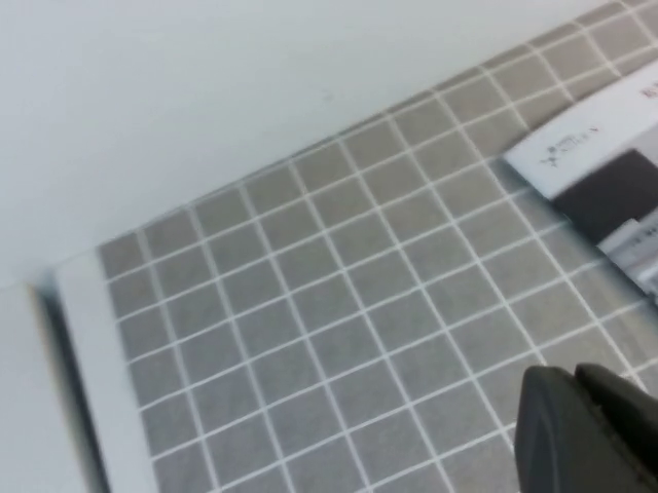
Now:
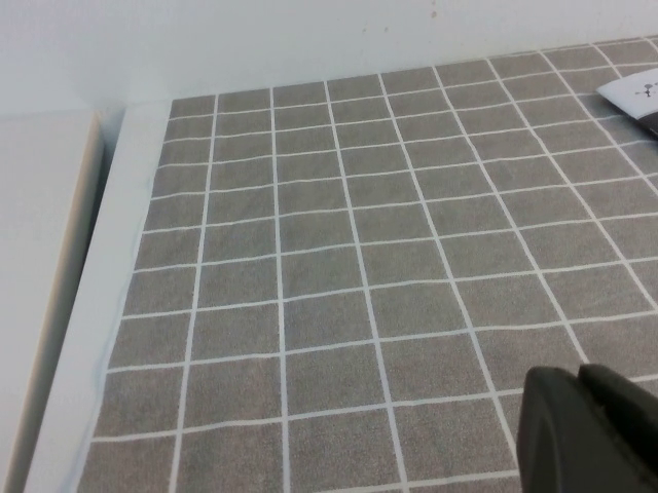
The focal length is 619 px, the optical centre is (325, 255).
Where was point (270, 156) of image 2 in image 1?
[224, 319]
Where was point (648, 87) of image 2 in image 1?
[551, 152]
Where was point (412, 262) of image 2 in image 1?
[392, 444]
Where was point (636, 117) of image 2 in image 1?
[549, 198]
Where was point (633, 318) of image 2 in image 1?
hidden
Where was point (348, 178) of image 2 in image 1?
[305, 336]
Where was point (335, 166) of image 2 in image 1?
[289, 321]
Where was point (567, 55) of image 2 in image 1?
[464, 97]
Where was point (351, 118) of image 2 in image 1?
[283, 240]
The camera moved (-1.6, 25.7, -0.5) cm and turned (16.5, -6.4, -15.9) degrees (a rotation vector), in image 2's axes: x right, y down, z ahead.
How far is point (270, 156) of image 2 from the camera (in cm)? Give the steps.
In image 1: (224, 319)
Lens distortion: small
Corrected for the turn = (224, 319) rotated by (-16.5, 6.4, 15.9) degrees = (249, 482)
Shift in y = 482 - 156 = 326 px
Pixels from centre = 482 - 255 = 227 px
Depth = (focal length * move down - pixels from centre * move ahead) / shift = (619 * 25.7 - 227 * (-0.5)) / 326 = (15908.3 - (-113.5)) / 326 = 16021.8 / 326 = 49.1 cm
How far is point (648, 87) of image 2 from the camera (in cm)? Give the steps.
In image 1: (551, 152)
Lens distortion: small
Corrected for the turn = (551, 152) rotated by (-16.5, 6.4, 15.9) degrees = (631, 409)
Shift in y = 409 - 87 = 322 px
Pixels from centre = 409 - 255 = 154 px
Depth = (focal length * move down - pixels from centre * move ahead) / shift = (619 * 25.7 - 154 * (-0.5)) / 322 = (15908.3 - (-77)) / 322 = 15985.3 / 322 = 49.6 cm
